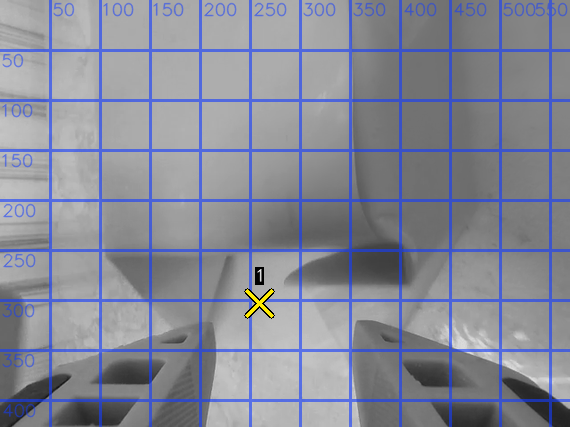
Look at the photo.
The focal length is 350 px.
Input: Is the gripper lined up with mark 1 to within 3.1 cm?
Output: Nope
